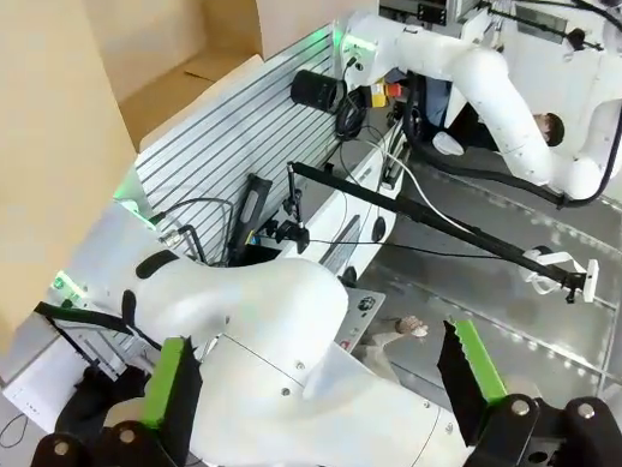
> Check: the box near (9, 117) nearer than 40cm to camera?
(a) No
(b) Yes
b
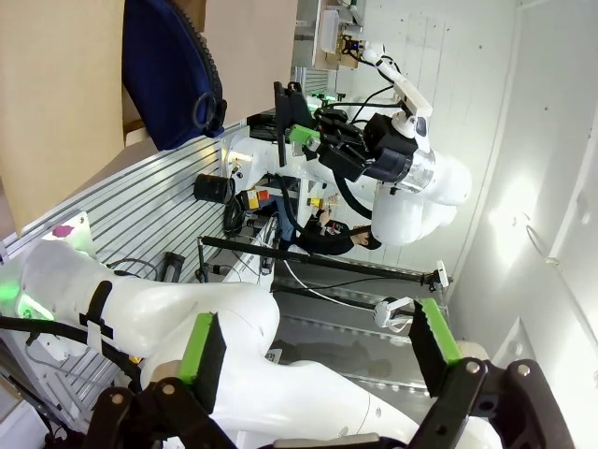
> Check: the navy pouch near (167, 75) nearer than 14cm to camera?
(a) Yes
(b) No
b
